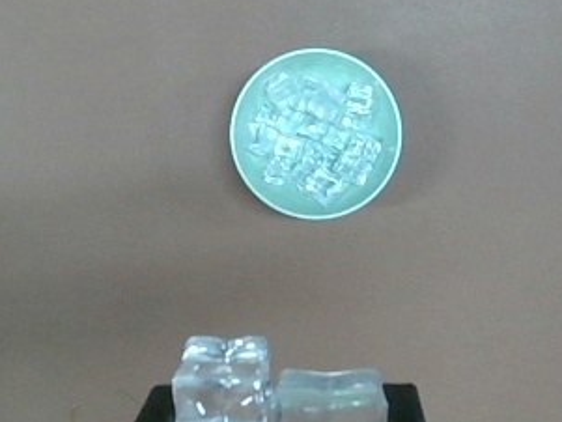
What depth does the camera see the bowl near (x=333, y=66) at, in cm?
56.9 cm.

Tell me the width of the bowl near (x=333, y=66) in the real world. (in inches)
5.3 in.

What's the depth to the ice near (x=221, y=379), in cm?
14.9 cm.

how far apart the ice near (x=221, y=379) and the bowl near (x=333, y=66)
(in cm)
43.7 cm.

